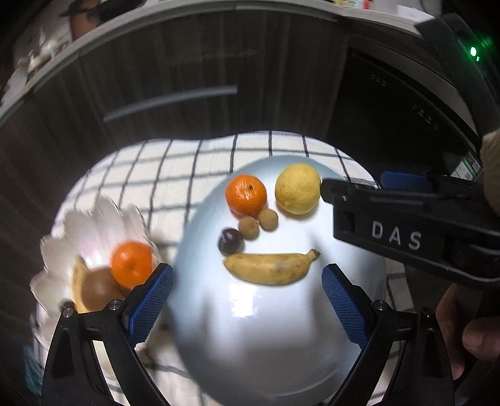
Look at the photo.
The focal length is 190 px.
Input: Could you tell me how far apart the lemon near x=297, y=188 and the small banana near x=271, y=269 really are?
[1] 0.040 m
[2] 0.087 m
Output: [2]
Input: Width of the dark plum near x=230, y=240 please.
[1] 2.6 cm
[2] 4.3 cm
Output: [1]
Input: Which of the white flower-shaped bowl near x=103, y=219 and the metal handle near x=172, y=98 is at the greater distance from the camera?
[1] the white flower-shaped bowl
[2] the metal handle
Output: [2]
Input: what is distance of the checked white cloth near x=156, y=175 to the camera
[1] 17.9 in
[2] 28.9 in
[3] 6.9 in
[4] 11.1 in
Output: [4]
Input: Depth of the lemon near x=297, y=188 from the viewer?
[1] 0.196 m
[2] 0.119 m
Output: [1]
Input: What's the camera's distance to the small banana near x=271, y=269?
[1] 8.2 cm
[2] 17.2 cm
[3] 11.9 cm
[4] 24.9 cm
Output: [2]
